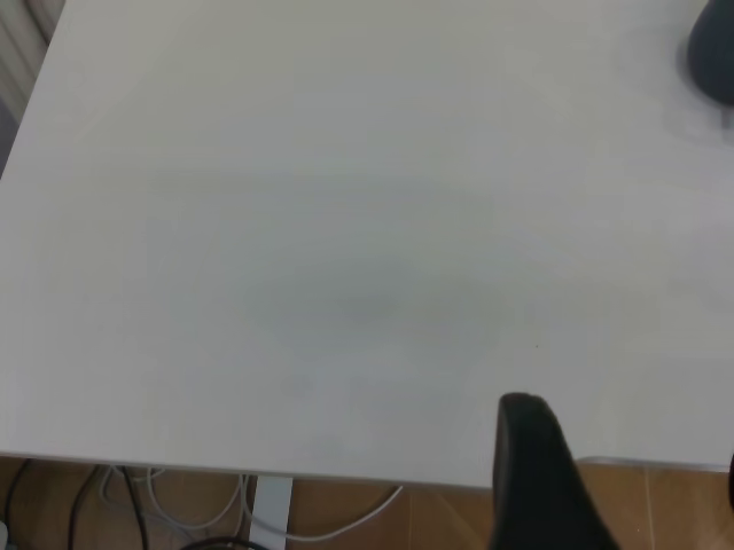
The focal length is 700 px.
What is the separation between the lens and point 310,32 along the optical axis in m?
0.61

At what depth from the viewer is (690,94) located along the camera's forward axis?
1.892 feet

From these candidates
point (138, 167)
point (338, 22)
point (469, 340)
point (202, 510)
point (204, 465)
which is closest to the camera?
point (204, 465)

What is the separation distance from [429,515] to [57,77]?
86.1cm

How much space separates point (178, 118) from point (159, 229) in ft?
0.34

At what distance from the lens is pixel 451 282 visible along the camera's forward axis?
50.3 centimetres

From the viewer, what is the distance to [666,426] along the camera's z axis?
0.46m

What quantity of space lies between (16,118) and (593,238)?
0.52 metres

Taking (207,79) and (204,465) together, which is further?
(207,79)

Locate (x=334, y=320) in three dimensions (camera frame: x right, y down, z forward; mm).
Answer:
(-28, 26, 491)

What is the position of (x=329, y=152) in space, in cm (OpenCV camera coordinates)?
(-3.5, -10.3, 55.3)

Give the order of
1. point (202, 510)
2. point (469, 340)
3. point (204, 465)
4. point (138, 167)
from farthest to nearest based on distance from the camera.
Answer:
point (202, 510)
point (138, 167)
point (469, 340)
point (204, 465)

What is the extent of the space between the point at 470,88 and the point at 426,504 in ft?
2.55

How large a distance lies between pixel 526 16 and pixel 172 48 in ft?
1.00

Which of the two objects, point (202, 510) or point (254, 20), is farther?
point (202, 510)

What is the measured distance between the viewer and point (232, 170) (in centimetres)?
54.6

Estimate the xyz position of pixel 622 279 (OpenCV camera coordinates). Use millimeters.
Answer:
(176, -3, 503)

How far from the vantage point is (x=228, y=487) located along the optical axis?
1.18 meters

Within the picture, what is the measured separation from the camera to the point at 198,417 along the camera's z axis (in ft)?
1.52

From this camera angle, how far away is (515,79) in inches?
23.00

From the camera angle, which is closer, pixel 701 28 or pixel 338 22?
pixel 701 28

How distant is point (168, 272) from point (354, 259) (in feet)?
0.44

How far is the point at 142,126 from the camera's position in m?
0.56
